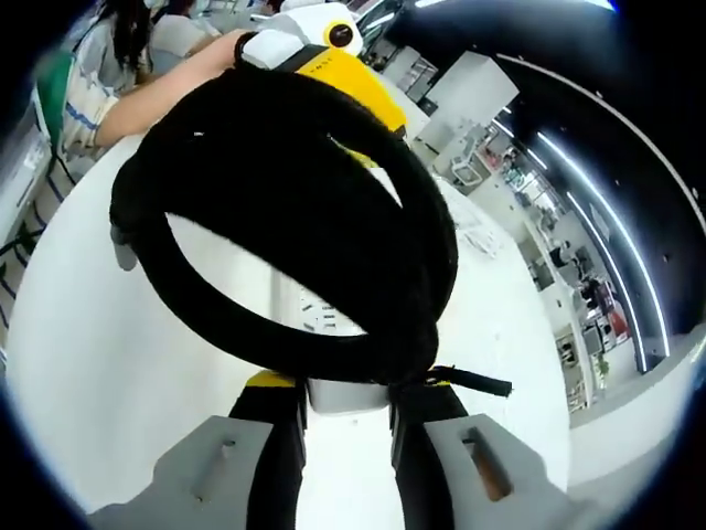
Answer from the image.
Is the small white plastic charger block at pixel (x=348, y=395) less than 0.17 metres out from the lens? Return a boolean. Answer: true
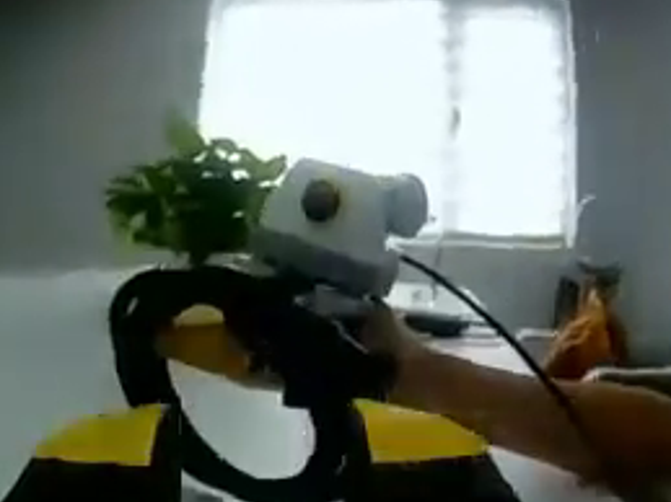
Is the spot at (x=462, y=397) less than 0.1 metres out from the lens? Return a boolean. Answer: false
